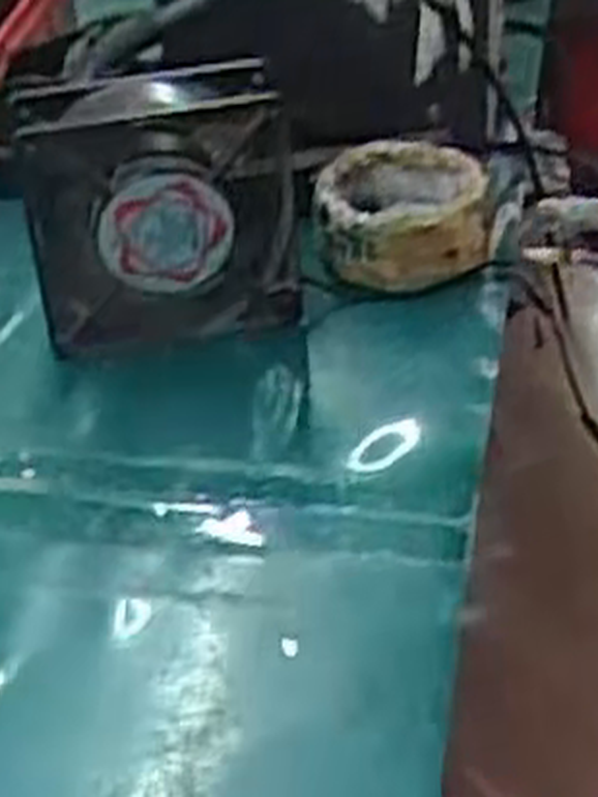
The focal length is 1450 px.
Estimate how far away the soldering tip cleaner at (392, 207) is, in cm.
75.8
